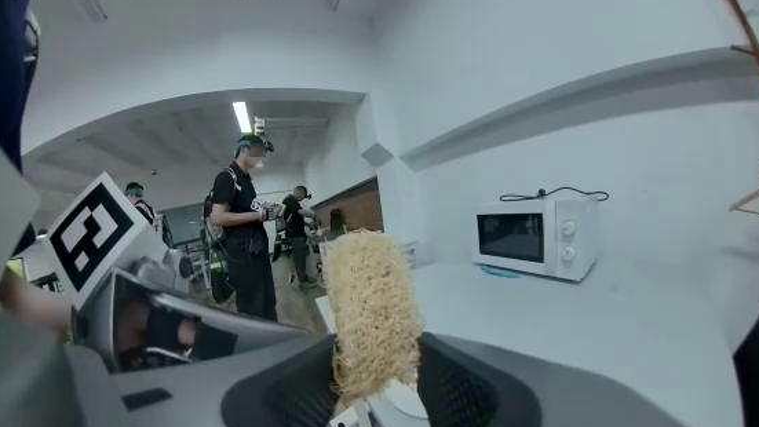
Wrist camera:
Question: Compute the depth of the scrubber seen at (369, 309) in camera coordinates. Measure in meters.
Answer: 0.102

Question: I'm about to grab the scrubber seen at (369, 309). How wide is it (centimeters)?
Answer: 4.5

